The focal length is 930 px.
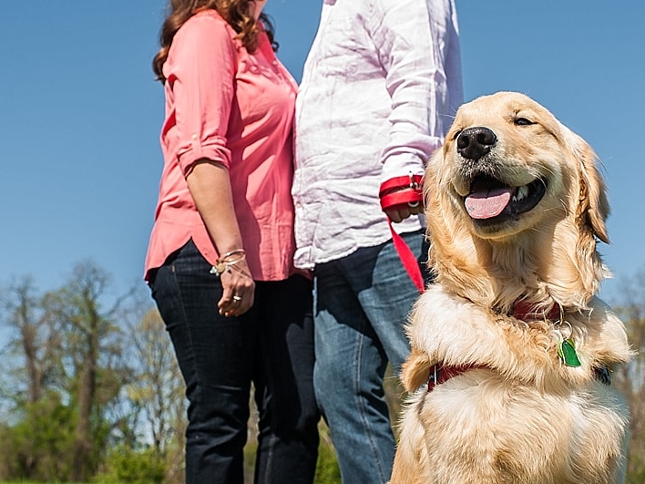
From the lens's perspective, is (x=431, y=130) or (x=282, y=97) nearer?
(x=431, y=130)

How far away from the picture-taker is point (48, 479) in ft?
108

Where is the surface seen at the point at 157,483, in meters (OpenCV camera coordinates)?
(-5.13, 7.50, 28.71)

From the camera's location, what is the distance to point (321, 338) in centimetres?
379

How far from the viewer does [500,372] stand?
2.44 metres

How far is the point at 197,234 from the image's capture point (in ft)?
12.4

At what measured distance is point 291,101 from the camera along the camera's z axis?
13.3 ft

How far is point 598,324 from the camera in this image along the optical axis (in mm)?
2602

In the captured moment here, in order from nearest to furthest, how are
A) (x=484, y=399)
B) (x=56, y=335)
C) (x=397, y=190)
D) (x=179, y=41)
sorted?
(x=484, y=399) → (x=397, y=190) → (x=179, y=41) → (x=56, y=335)

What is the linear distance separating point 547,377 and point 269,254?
5.60 ft

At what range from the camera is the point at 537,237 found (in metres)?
2.73

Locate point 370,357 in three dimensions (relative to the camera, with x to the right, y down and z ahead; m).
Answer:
(0.19, 0.46, 3.69)

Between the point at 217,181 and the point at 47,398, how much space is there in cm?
3354

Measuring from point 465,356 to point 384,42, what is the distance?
154 cm

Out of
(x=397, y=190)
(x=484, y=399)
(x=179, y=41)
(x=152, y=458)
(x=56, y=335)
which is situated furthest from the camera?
(x=56, y=335)

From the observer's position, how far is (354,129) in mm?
3666

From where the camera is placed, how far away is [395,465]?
287 cm

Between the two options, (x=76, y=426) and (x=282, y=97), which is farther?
(x=76, y=426)

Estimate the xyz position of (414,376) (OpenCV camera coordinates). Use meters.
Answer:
(0.27, 0.39, 2.66)

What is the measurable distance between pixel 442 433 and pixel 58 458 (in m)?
33.7

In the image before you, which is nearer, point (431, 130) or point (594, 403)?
point (594, 403)

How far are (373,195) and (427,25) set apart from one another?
0.67m

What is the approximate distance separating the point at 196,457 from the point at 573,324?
1853 mm
